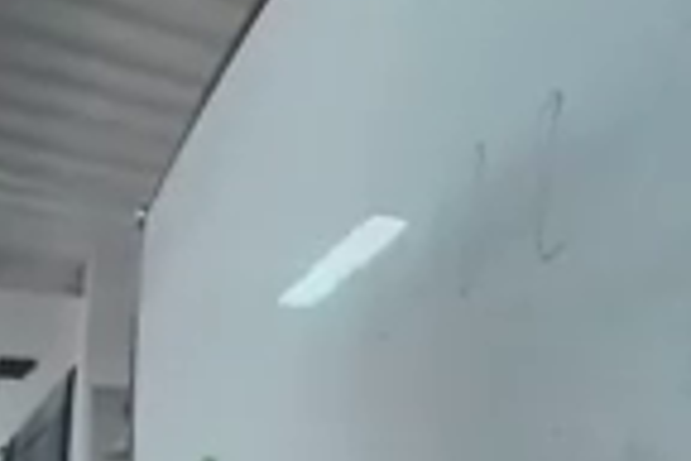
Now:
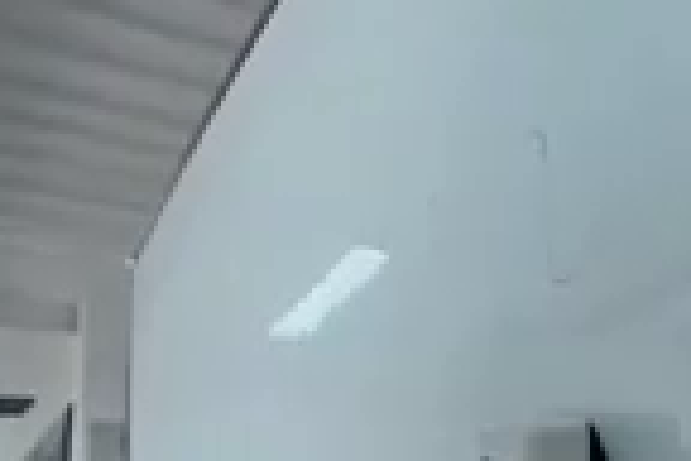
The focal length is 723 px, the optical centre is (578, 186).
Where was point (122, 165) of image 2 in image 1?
[133, 125]
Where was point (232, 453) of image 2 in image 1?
[238, 425]
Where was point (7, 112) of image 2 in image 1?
[16, 66]
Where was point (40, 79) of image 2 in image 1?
[51, 31]
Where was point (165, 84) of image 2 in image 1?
[178, 38]
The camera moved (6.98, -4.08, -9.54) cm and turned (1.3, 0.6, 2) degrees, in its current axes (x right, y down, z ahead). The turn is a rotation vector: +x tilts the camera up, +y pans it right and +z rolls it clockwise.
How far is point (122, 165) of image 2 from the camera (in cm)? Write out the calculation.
Same point in image 1: (133, 125)
Lens distortion: too large to triangulate
Depth: about 295.8 cm
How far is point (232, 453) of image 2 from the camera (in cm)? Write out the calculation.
Same point in image 1: (238, 425)
Lens distortion: too large to triangulate
Depth: about 61.4 cm
